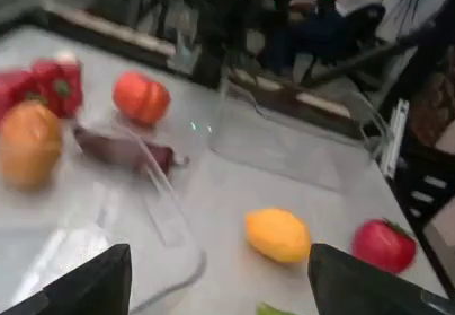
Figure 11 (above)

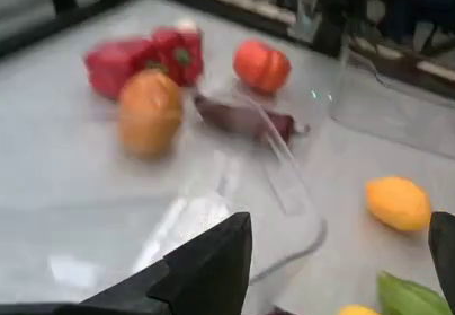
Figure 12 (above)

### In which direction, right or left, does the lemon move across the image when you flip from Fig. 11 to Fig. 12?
right

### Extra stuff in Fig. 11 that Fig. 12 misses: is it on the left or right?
right

